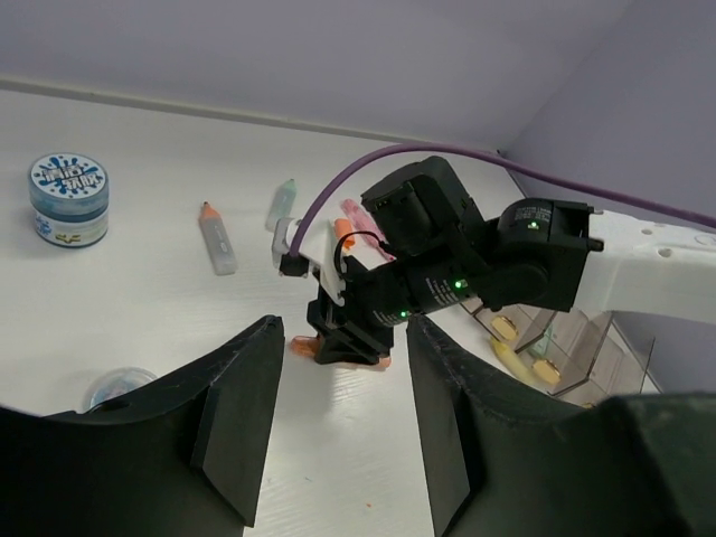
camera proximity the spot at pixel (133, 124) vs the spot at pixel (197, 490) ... spot at pixel (197, 490)
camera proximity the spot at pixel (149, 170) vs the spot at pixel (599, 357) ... spot at pixel (149, 170)
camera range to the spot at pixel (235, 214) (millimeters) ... 548
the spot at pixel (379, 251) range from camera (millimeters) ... 622
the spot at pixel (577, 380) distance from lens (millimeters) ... 568
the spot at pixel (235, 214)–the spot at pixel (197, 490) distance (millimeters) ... 504
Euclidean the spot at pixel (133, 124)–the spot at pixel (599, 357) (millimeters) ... 764
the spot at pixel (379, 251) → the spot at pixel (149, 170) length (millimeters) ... 313
